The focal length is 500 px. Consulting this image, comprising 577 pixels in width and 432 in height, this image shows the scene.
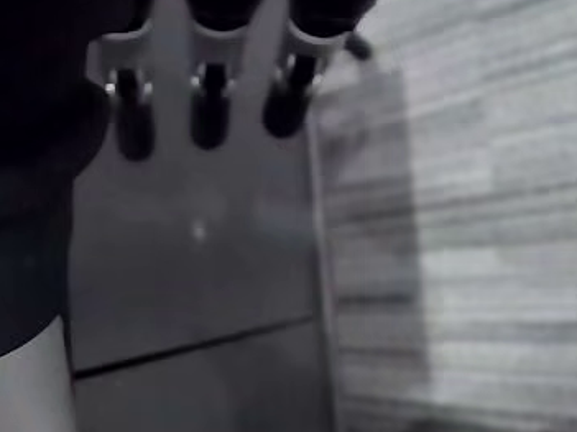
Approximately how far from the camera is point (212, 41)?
14.4 centimetres

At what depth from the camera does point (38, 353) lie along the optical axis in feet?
0.242

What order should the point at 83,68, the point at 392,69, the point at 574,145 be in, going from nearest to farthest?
the point at 83,68 < the point at 574,145 < the point at 392,69

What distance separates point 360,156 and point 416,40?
16.5cm

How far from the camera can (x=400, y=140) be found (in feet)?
2.264

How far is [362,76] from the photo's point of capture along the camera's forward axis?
72.1 cm

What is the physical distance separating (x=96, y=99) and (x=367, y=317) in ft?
2.266

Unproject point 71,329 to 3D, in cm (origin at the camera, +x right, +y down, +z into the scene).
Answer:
(-12.4, 6.5, 27.0)

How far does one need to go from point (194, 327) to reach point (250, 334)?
2.52 inches

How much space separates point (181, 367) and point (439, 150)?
0.458 metres

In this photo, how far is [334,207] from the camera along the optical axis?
753mm

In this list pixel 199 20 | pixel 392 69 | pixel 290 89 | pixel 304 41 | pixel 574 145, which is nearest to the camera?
pixel 199 20

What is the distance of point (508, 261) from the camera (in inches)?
24.18

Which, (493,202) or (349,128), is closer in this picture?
(493,202)

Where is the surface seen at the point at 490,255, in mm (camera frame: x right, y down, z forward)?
(238, 46, 625)

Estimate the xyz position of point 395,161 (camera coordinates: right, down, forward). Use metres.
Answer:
(0.143, -0.075, 0.696)

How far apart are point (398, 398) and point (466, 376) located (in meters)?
0.098

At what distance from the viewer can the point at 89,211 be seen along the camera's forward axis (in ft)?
0.945

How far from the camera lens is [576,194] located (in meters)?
0.574

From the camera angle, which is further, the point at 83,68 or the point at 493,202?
the point at 493,202

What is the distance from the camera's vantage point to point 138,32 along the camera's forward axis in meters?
0.092

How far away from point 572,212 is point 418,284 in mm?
192
